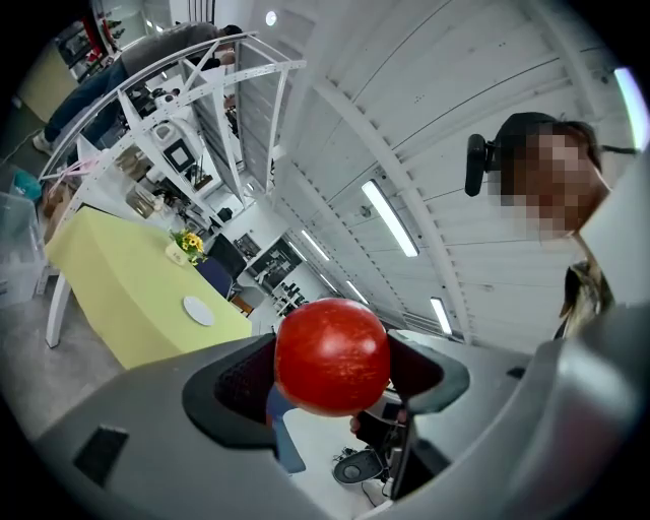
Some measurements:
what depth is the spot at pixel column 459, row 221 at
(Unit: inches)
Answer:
57 in
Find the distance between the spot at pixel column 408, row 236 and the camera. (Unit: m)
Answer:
1.79 m
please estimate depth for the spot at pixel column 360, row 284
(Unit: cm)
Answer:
526 cm
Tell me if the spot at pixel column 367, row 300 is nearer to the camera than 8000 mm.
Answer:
Yes
